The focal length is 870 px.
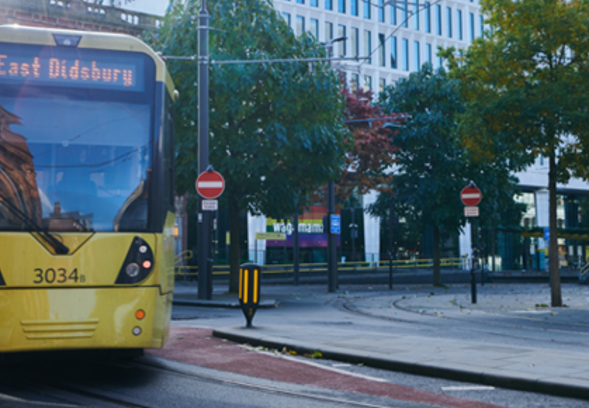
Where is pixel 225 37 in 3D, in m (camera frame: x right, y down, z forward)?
(-2.20, -5.33, 27.66)

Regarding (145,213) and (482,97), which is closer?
(145,213)

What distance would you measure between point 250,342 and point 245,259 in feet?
111

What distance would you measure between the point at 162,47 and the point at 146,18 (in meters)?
19.2

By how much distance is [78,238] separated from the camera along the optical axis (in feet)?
27.2

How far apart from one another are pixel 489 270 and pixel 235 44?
2955 cm

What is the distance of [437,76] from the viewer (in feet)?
121

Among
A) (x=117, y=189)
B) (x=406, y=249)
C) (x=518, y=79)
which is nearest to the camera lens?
(x=117, y=189)

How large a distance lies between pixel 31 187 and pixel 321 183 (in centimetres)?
2093

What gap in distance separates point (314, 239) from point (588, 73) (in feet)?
101

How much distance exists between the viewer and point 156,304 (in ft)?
28.4

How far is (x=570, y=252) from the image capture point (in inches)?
2507

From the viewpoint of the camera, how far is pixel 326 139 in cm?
2764

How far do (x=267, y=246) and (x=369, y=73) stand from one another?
14.5m

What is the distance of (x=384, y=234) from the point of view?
54.9m

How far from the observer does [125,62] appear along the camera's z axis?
8.86 meters

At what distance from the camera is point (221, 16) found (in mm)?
28088

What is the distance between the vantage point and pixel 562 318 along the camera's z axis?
18708 mm

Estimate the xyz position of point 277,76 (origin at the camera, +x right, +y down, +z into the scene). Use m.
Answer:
(-0.53, -4.03, 27.38)

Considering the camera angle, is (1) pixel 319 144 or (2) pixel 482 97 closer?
(2) pixel 482 97

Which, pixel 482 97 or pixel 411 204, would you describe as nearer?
pixel 482 97

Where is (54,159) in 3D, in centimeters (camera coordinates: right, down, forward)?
(-227, -42, 834)

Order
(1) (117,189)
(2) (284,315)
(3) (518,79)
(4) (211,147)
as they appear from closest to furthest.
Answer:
(1) (117,189), (2) (284,315), (3) (518,79), (4) (211,147)
